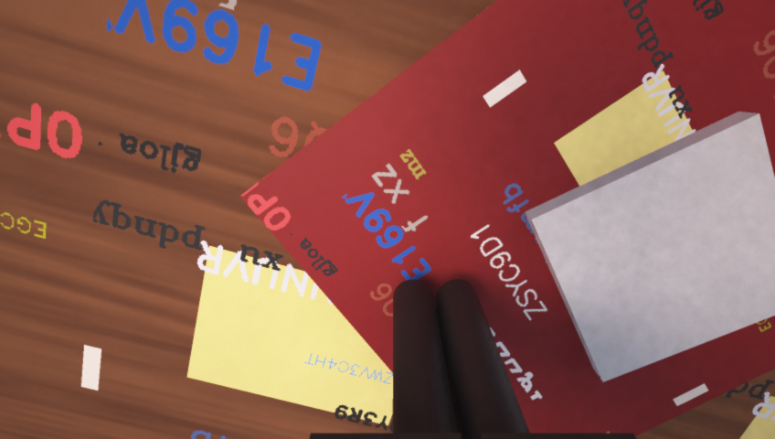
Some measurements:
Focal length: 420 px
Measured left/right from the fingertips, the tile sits 55 millimeters right.
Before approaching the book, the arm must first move 17 millimeters right and 39 millimeters up.
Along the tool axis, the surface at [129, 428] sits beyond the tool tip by 15 millimeters.
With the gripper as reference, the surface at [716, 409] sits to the right.
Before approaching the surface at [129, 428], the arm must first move 100 millimeters left and 57 millimeters down.
